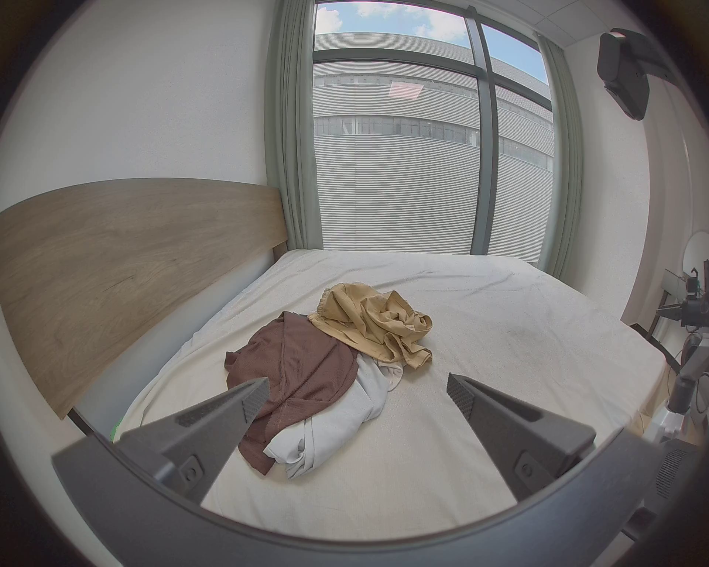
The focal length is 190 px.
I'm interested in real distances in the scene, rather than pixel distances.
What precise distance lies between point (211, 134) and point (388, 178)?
1.20 meters

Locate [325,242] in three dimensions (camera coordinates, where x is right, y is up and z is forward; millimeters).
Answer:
(-233, 338, 1534)

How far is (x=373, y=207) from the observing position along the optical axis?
144.6 centimetres

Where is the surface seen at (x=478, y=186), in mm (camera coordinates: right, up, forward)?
(1056, 827, 1351)

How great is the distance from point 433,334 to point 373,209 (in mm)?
1182

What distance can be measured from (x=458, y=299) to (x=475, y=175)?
1.29 meters

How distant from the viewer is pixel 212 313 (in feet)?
2.06

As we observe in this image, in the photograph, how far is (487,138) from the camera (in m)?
1.11

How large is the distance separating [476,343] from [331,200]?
4.450 feet

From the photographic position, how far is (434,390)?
1.180 feet

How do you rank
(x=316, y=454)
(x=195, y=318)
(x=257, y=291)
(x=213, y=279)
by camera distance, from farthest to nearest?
(x=257, y=291), (x=213, y=279), (x=195, y=318), (x=316, y=454)

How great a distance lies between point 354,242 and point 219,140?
1148mm

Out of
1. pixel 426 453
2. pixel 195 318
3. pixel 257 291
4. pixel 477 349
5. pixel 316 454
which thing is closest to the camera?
pixel 316 454

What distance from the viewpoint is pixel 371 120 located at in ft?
3.90

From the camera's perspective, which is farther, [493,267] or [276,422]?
[493,267]

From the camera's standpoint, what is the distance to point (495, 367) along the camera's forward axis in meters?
0.39

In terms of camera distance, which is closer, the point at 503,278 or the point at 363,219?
the point at 503,278

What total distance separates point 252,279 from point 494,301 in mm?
1211

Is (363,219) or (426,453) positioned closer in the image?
(426,453)

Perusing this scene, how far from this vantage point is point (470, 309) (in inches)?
25.52

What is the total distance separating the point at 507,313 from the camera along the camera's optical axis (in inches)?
23.78

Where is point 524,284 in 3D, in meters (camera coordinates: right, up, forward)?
(0.953, -0.005, 0.848)

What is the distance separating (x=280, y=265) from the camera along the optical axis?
1.10 m
